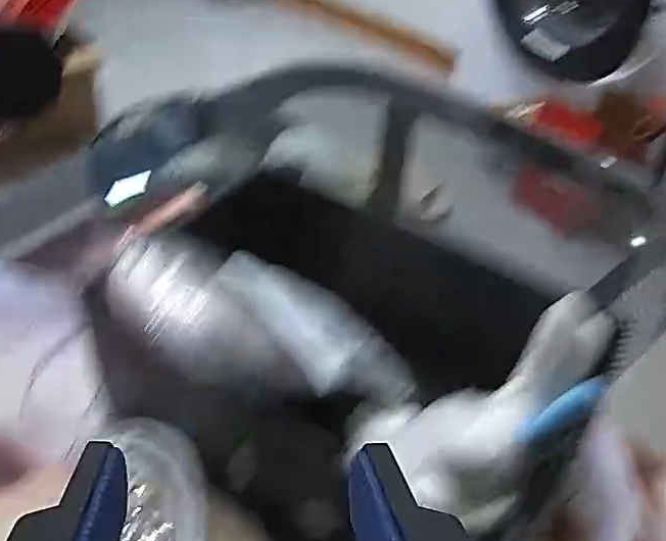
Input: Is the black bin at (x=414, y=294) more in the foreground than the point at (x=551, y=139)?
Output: Yep
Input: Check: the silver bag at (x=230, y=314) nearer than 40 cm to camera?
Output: Yep
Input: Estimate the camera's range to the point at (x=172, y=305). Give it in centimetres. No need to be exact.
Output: Approximately 19 cm
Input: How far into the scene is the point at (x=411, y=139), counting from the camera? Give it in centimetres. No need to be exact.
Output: Approximately 57 cm
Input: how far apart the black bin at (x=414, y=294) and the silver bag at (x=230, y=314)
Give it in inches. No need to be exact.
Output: Approximately 4 in
